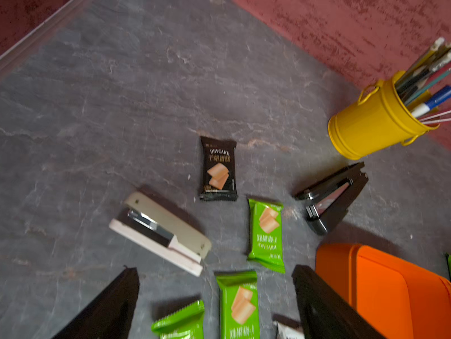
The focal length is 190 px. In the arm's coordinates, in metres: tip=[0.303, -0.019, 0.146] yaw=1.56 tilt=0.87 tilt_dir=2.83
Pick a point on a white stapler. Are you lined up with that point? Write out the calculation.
White stapler: at (161, 231)
Going straight down, the gripper lands at: (182, 259)
Gap right in the image ≈ -0.022 m
Gap up in the image ≈ 0.026 m
Image right, in the arm's axes = (cos(yaw), sin(yaw)) = (cos(1.56), sin(1.56)) = (0.011, 1.000)
Image up, in the arm's axes = (-sin(yaw), cos(yaw)) = (-1.000, 0.011)
Move = gap right * image right + gap up * image up = -0.022 * (0.011, 1.000) + 0.026 * (-1.000, 0.011) = (-0.026, -0.022) m
Goal = tip + move = (0.303, -0.019) + (-0.026, -0.022) = (0.277, -0.041) m
Length of the move = sqrt((-0.026)^2 + (-0.022)^2) = 0.034 m
Lined up (within 0.02 m)? 0.034 >= 0.02, so no
